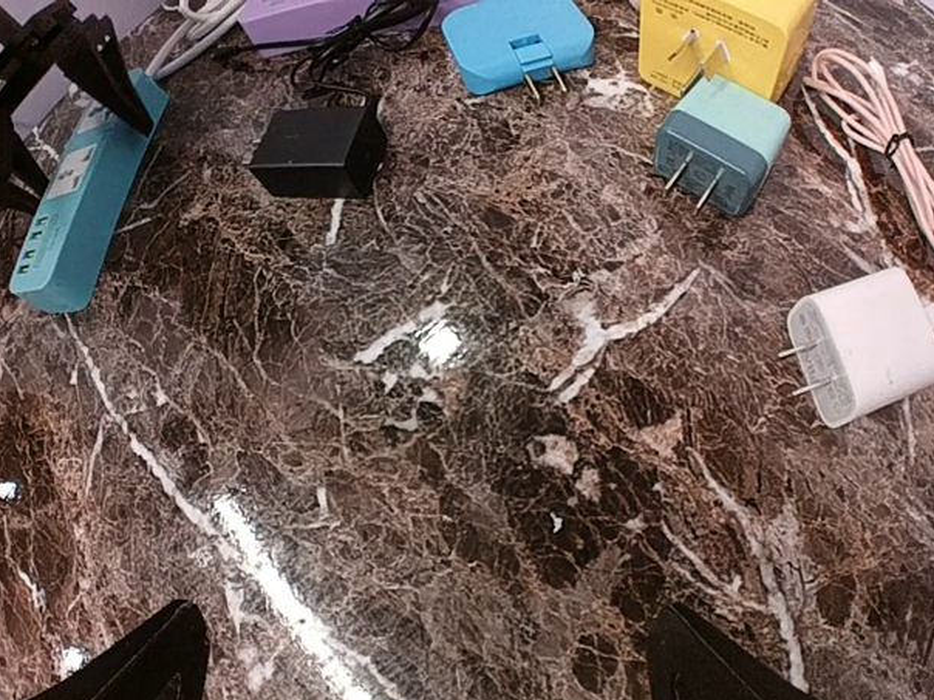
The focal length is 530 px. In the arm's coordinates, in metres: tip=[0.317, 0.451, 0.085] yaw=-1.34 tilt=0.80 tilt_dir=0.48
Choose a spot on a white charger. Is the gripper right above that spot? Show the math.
White charger: at (863, 339)
Going straight down, the gripper lands at: (485, 602)
Offset right in the picture: about 0.126 m
Offset up in the picture: about 0.067 m
Picture right, in the arm's axes = (cos(yaw), sin(yaw)) = (cos(-1.34), sin(-1.34)) = (0.229, -0.973)
Picture up, in the arm's axes = (-sin(yaw), cos(yaw)) = (0.973, 0.229)
Move = offset right * picture right + offset up * picture up = 0.126 * (0.229, -0.973) + 0.067 * (0.973, 0.229) = (0.094, -0.107) m
Target = tip + move = (0.317, 0.451) + (0.094, -0.107) = (0.411, 0.344) m
Length of the move = sqrt(0.094^2 + (-0.107)^2) = 0.142 m
Lined up (within 0.02 m)? 0.142 >= 0.02, so no
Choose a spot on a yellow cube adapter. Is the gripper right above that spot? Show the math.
Yellow cube adapter: at (749, 42)
Going straight down, the gripper lands at: (485, 602)
Offset right in the picture: about 0.114 m
Offset up in the picture: about 0.176 m
Picture right, in the arm's axes = (cos(yaw), sin(yaw)) = (cos(-1.34), sin(-1.34)) = (0.229, -0.973)
Picture up, in the arm's axes = (-sin(yaw), cos(yaw)) = (0.973, 0.229)
Move = offset right * picture right + offset up * picture up = 0.114 * (0.229, -0.973) + 0.176 * (0.973, 0.229) = (0.197, -0.071) m
Target = tip + move = (0.317, 0.451) + (0.197, -0.071) = (0.514, 0.380) m
Length of the move = sqrt(0.197^2 + (-0.071)^2) = 0.209 m
Lined up (within 0.02 m)? 0.209 >= 0.02, so no
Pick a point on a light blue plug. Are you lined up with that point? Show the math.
Light blue plug: at (718, 146)
Going straight down, the gripper lands at: (485, 602)
Offset right in the picture: about 0.094 m
Offset up in the picture: about 0.142 m
Picture right, in the arm's axes = (cos(yaw), sin(yaw)) = (cos(-1.34), sin(-1.34)) = (0.229, -0.973)
Picture up, in the arm's axes = (-sin(yaw), cos(yaw)) = (0.973, 0.229)
Move = offset right * picture right + offset up * picture up = 0.094 * (0.229, -0.973) + 0.142 * (0.973, 0.229) = (0.160, -0.059) m
Target = tip + move = (0.317, 0.451) + (0.160, -0.059) = (0.477, 0.392) m
Length of the move = sqrt(0.160^2 + (-0.059)^2) = 0.171 m
Lined up (within 0.02 m)? 0.171 >= 0.02, so no
